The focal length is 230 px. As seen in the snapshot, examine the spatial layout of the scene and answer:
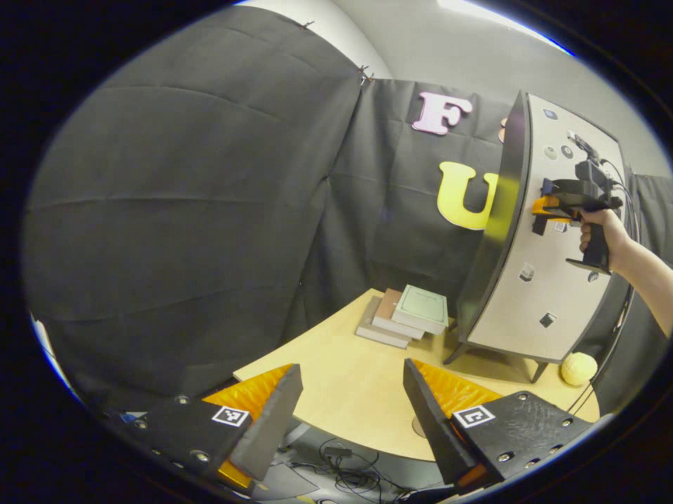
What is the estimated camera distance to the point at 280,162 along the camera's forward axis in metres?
0.93

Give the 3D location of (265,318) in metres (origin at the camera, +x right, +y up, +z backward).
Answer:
(-0.382, -0.399, -1.099)

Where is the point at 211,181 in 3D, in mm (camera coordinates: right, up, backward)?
(-475, 300, -711)

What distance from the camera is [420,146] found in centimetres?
106.3

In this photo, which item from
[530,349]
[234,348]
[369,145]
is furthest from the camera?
[369,145]

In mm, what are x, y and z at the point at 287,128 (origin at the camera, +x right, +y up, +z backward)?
(-241, 652, -879)

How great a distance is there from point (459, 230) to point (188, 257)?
4.028 ft

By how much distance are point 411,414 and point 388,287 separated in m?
0.87

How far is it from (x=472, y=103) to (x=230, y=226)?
1.55m

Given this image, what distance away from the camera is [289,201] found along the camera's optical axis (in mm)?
1045

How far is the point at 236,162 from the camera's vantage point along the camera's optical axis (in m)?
0.77

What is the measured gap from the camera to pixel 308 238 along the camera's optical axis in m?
1.21

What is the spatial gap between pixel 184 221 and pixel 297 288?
0.83 meters

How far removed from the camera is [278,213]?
101.2cm

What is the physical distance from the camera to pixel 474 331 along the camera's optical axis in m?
0.48

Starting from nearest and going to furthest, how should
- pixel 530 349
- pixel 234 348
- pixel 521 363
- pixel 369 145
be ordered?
pixel 530 349 → pixel 521 363 → pixel 234 348 → pixel 369 145

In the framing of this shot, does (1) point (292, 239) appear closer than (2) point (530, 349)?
No

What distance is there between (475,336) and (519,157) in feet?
1.86

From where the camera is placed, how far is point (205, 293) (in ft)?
2.66

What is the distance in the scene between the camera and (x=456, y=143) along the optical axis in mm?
975

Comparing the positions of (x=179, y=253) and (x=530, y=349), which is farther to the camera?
(x=179, y=253)

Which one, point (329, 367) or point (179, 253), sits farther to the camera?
point (179, 253)

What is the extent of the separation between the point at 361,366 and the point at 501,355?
589 mm
